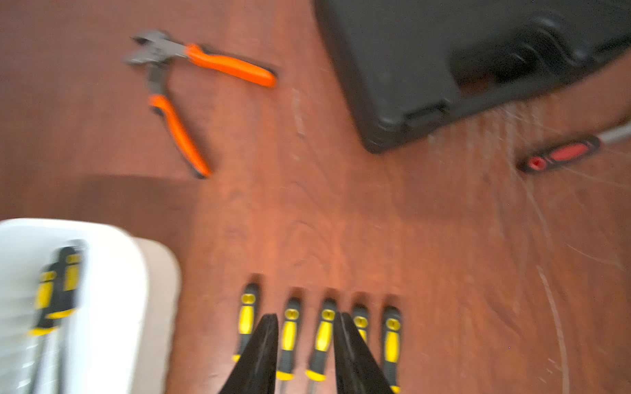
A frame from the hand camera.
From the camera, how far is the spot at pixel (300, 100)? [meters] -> 0.256 meters.
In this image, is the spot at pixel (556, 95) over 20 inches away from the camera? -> Nope.
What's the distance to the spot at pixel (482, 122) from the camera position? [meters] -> 0.241 meters.
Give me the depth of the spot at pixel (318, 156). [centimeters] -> 24.3 centimeters.
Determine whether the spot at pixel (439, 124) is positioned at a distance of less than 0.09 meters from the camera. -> Nope.
